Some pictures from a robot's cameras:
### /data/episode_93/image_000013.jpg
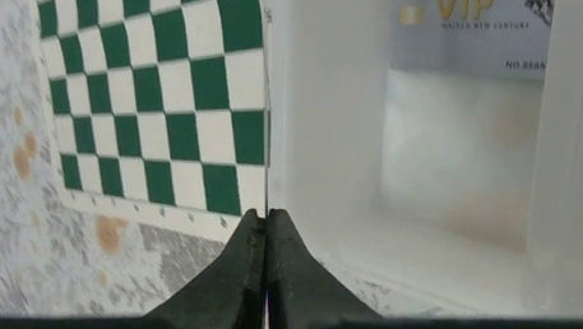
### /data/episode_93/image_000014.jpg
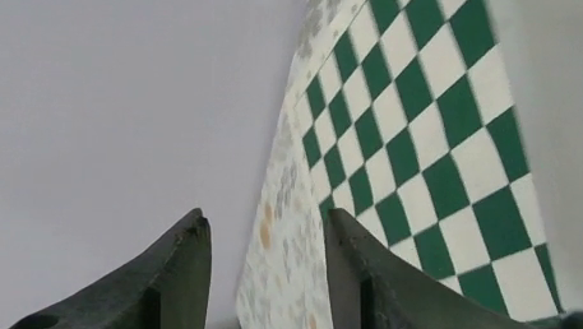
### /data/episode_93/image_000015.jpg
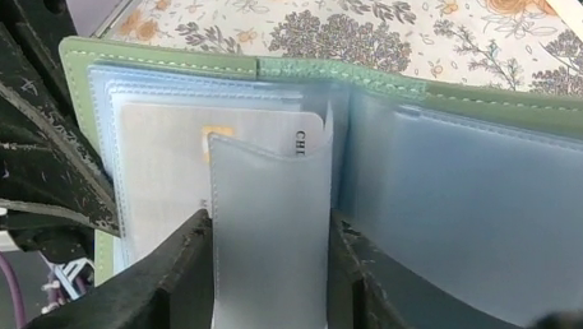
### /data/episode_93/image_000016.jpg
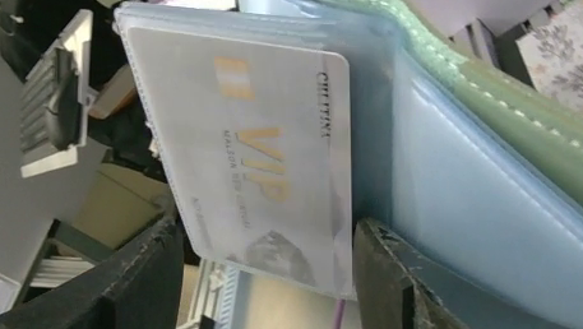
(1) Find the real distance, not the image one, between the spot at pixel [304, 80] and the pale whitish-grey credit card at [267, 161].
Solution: 27 millimetres
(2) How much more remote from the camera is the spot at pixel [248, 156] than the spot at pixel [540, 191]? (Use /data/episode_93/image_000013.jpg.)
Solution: 198 millimetres
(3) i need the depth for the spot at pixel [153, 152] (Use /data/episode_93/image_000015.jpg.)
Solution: 145 millimetres
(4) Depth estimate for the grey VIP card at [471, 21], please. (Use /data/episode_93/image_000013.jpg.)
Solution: 243 millimetres
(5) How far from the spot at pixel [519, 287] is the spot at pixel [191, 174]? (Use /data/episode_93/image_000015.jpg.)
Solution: 87 millimetres
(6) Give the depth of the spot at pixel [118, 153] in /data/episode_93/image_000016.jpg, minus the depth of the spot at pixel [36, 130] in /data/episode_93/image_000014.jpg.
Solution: 1148 millimetres
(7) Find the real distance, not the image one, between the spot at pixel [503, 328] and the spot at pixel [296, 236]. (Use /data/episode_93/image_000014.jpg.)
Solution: 551 millimetres
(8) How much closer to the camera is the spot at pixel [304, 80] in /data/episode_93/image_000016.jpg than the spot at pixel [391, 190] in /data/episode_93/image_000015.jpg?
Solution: 23 millimetres
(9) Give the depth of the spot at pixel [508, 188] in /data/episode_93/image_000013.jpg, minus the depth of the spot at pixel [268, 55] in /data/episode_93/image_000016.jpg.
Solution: 138 millimetres
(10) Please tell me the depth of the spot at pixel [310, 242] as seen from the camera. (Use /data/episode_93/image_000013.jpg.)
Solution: 271 millimetres
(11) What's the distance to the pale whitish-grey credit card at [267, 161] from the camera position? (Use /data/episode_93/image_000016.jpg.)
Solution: 136 millimetres
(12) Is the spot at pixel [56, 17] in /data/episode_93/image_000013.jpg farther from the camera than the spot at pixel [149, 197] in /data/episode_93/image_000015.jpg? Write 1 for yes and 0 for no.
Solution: 1
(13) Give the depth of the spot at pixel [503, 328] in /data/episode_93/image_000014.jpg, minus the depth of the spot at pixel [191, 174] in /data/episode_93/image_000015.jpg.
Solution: -67 millimetres
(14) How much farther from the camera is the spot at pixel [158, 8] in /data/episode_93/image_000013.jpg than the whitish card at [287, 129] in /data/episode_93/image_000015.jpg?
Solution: 262 millimetres
